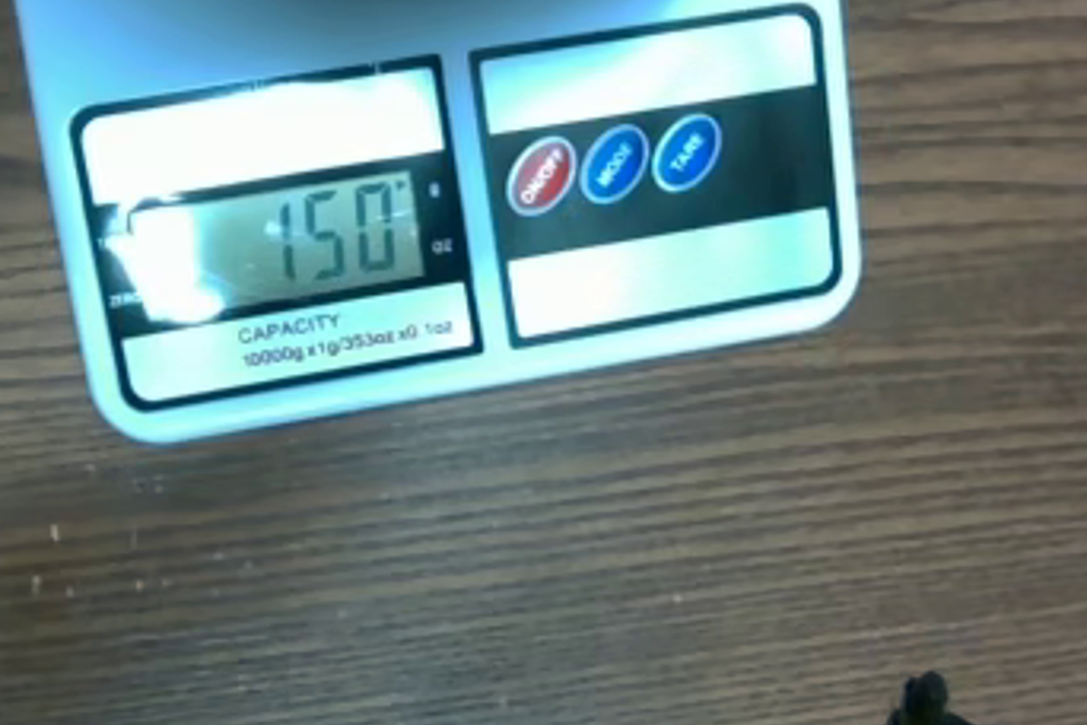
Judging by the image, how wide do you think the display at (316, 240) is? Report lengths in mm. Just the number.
20
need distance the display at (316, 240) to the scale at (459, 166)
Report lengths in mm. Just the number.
30
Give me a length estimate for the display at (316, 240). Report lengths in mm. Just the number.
50
